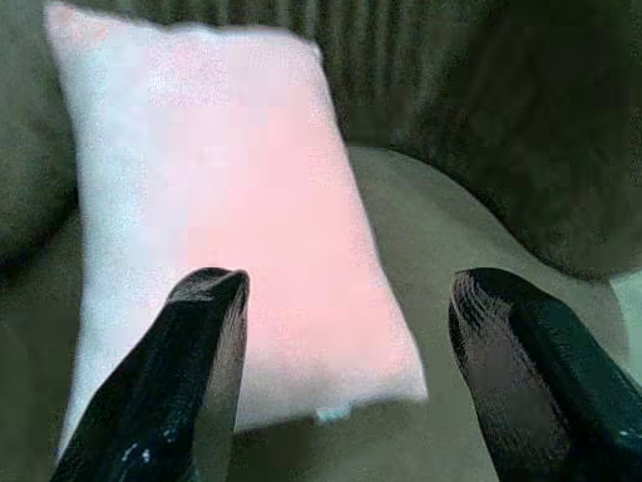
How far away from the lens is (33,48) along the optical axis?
16.26 inches

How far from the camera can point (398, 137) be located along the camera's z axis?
630 mm

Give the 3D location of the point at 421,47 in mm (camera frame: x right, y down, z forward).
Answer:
(107, -207, 548)

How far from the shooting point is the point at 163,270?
0.35 meters

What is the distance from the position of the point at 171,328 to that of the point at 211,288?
1.3 centimetres

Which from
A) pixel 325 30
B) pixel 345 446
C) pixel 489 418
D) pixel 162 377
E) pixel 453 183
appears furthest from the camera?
pixel 453 183

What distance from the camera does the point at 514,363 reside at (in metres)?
0.07

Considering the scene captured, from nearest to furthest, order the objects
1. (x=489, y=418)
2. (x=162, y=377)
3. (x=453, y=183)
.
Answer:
(x=162, y=377), (x=489, y=418), (x=453, y=183)

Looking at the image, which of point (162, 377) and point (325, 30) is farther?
point (325, 30)

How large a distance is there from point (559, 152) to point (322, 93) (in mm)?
251

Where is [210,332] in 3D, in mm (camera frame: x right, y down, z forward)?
(-16, 13, 71)

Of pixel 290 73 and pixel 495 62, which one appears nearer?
pixel 290 73

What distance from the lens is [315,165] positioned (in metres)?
0.42

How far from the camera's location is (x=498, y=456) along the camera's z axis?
0.08 m

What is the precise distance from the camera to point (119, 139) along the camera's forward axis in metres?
0.39

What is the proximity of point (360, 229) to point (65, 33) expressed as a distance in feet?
0.98

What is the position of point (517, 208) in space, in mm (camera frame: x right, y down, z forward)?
(224, -36, 590)

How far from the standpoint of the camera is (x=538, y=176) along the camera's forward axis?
551 millimetres

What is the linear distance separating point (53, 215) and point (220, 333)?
47.9 cm

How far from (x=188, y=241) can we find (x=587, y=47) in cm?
40.6

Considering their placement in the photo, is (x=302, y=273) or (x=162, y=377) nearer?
(x=162, y=377)

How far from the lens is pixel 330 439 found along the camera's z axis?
1.309ft

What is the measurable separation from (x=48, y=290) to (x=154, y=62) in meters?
0.22
